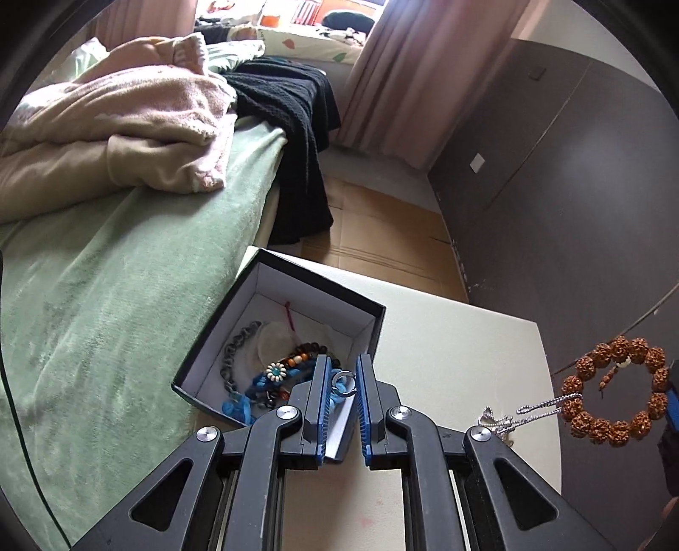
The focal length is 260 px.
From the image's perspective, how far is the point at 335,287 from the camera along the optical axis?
0.610 feet

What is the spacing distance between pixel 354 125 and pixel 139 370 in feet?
4.76

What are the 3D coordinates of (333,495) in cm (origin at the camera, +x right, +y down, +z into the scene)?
(-0.6, 14.9, 15.1)

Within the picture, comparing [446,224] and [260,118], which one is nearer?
[260,118]

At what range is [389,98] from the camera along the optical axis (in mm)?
1072

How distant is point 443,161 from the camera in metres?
1.34

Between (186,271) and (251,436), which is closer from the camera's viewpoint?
(251,436)

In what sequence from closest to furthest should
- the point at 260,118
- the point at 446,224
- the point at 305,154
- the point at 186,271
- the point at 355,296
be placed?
the point at 355,296, the point at 186,271, the point at 260,118, the point at 305,154, the point at 446,224

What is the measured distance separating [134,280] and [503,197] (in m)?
1.14

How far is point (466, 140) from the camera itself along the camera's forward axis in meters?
1.12

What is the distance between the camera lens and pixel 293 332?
0.650 feet

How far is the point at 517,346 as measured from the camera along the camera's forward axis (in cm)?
29.7

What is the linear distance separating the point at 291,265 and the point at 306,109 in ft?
1.93

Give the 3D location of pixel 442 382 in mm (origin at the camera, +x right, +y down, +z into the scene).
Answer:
(100, 88, 235)

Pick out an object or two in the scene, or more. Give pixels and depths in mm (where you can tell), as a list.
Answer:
- box (374, 315): 190 mm
- ring (345, 378)

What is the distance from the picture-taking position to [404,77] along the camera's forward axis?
3.167 ft

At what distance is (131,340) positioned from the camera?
160 millimetres

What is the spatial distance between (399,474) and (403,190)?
1370mm
